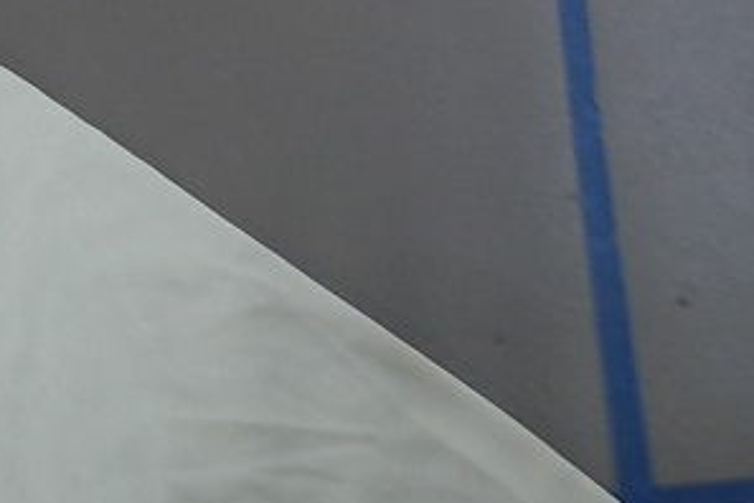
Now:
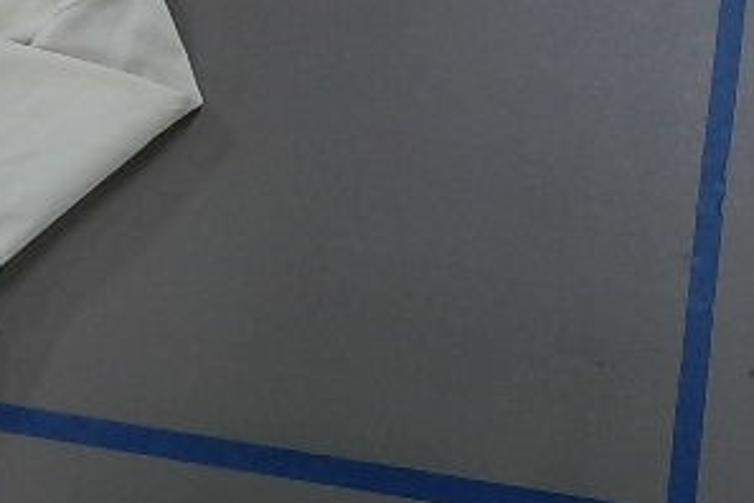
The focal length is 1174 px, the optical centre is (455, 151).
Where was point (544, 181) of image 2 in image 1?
[395, 162]
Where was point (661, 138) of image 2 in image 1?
[516, 85]
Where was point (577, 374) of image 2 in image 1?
[472, 356]
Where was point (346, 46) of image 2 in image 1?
[159, 89]
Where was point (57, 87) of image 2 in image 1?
out of view
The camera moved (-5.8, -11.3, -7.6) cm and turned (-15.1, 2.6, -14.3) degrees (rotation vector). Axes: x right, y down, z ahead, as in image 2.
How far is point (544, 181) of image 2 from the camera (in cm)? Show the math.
Same point in image 1: (395, 162)
Lens distortion: small
Corrected for the turn = (395, 162) rotated by (15.1, -2.6, 14.3) degrees = (377, -174)
Parallax in y = -174 - 181 = -355 px
Pixels from centre = -174 - 151 = -325 px
Depth = (focal length * move down - pixels from centre * move ahead) / parallax = (1174 * (-11.3) - (-325) * (-7.6)) / (-355) = (-13266.2 - 2470) / (-355) = -15736.2 / (-355) = 44.3 cm
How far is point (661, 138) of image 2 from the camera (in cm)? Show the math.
Same point in image 1: (516, 85)
Lens distortion: small
Corrected for the turn = (516, 85) rotated by (15.1, -2.6, 14.3) degrees = (520, -222)
Parallax in y = -222 - 138 = -360 px
Pixels from centre = -222 - 151 = -373 px
Depth = (focal length * move down - pixels from centre * move ahead) / parallax = (1174 * (-11.3) - (-373) * (-7.6)) / (-360) = (-13266.2 - 2834.8) / (-360) = -16101 / (-360) = 44.7 cm
